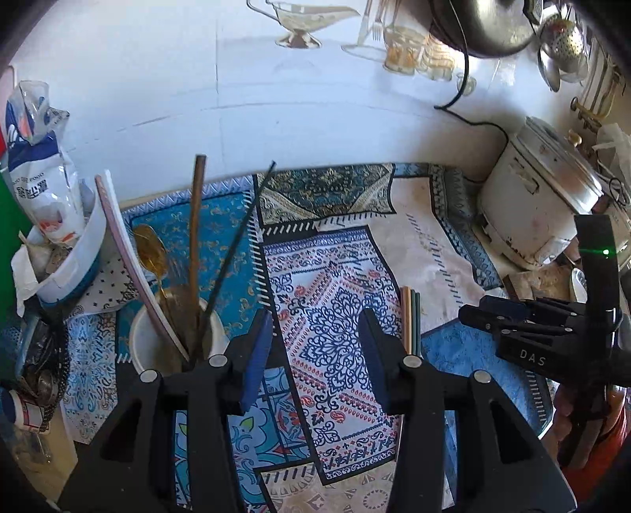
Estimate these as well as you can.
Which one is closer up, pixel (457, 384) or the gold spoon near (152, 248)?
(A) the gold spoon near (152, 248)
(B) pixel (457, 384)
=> (B)
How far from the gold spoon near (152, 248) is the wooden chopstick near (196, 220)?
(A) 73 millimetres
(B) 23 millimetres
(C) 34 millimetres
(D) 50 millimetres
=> (D)
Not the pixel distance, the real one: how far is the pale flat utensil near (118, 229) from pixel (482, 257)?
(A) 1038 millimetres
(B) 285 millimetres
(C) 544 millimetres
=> (C)
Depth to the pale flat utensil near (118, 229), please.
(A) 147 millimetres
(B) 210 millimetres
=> (A)
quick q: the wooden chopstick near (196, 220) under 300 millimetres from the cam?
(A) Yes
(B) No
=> (A)
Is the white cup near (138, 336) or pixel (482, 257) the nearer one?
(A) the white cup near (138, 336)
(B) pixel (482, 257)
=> (A)
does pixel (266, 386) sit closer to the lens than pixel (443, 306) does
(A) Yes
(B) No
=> (A)
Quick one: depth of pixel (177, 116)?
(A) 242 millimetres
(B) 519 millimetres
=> (A)
